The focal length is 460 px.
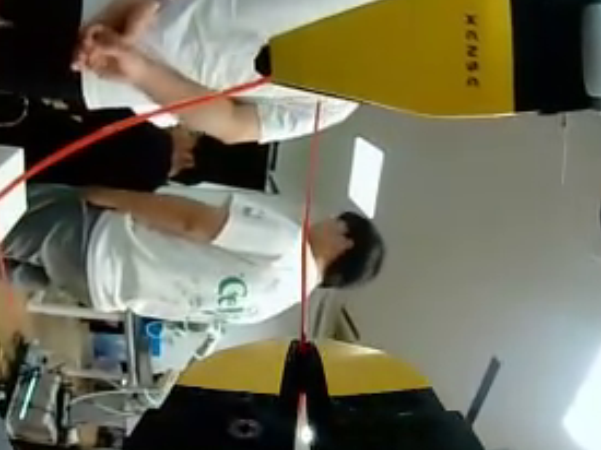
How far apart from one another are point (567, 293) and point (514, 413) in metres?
0.724

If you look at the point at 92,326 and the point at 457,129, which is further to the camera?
the point at 92,326

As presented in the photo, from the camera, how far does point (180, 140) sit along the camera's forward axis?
1.442 m

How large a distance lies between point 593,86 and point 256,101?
2.654 feet

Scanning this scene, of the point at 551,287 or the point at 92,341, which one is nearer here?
the point at 551,287

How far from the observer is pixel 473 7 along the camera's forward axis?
0.251 feet

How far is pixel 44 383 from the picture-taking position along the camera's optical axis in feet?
7.549

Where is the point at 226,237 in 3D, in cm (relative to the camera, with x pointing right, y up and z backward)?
(-17.6, -3.1, -109.3)

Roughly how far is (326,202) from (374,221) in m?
1.047

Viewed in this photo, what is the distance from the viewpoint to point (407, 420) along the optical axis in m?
0.071

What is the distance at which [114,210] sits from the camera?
109.0 cm

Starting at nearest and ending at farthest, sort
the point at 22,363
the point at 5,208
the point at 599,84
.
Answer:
the point at 599,84 < the point at 5,208 < the point at 22,363

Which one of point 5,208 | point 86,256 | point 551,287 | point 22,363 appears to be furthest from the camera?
point 22,363

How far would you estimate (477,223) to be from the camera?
246.1cm

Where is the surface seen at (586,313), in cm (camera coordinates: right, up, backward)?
(120.8, -43.2, -168.3)

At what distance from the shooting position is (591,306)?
65.62 inches

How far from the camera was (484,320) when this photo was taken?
2382mm

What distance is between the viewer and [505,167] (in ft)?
7.304

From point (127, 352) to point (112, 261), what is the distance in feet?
7.089

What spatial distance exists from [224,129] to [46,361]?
8.387 ft

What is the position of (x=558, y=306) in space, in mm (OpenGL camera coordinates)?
(1159, -419, -1852)

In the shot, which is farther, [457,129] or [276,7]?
[457,129]

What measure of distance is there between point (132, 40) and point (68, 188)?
570 mm
